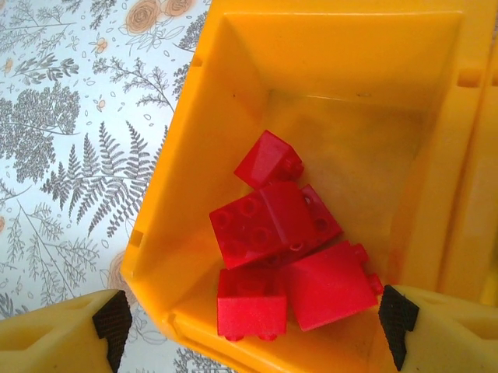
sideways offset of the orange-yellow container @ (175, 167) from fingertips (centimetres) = left 3.6
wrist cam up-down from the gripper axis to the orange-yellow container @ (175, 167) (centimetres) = up 1.9
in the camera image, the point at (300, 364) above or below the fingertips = below
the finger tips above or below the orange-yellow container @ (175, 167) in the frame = below
